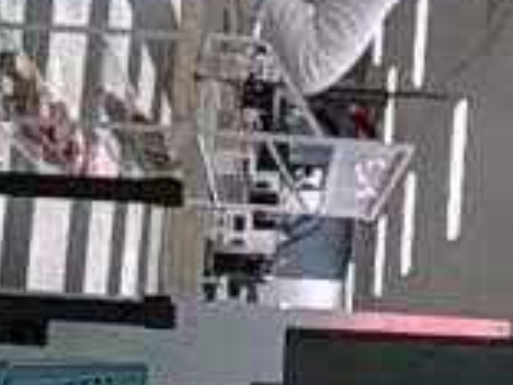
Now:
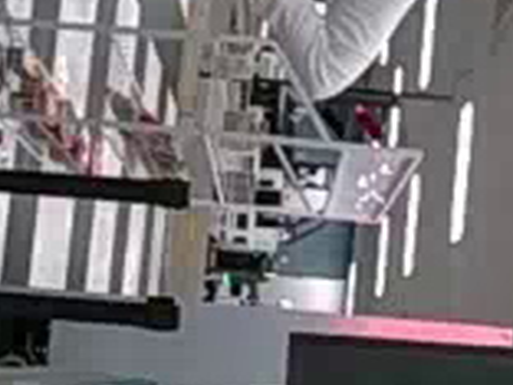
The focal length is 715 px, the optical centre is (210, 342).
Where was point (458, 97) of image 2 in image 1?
[452, 95]
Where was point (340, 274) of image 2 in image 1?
[338, 275]
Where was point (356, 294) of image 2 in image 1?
[355, 293]
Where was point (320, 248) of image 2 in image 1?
[318, 249]
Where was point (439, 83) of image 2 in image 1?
[432, 82]
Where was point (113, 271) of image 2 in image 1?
[111, 274]
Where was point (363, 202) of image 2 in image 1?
[358, 198]
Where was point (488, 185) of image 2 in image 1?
[483, 182]
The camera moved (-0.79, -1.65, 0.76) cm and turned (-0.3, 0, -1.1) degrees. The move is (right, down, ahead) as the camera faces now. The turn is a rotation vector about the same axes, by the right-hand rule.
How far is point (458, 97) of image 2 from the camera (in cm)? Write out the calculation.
In image 1: (452, 95)
Lens distortion: small
With the camera's turn undone = (452, 95) rotated by (0.3, 0, 1.1) degrees = (457, 96)
Disparity in x = 457 - 458 = -1 px, too small to triangulate
Estimated depth ≈ 628.1 cm
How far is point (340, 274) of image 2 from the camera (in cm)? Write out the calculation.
In image 1: (338, 275)
Lens distortion: small
With the camera's turn undone = (338, 275) rotated by (0.3, 0, 1.1) degrees = (339, 274)
Disparity in x = 339 - 340 = -1 px, too small to triangulate
Estimated depth ≈ 534.8 cm
